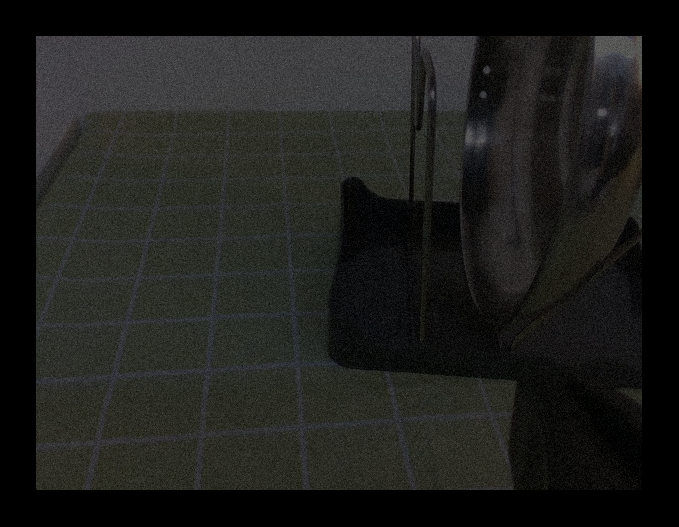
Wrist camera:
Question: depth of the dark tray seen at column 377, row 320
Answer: Approx. 13.9 in.

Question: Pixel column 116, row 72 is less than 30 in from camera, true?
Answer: Yep.

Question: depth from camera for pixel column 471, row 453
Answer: Approx. 10.8 in.

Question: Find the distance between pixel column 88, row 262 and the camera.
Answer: Approx. 15.3 in.

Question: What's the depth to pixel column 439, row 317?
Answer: Approx. 14.0 in.

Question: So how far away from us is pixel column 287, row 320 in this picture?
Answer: Approx. 13.6 in.

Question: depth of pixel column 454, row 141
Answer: Approx. 20.8 in.

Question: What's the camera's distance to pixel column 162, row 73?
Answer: Approx. 21.6 in.

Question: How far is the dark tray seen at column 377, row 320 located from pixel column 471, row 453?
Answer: Approx. 4.1 in.

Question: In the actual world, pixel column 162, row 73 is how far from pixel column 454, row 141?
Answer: Approx. 11.1 in.

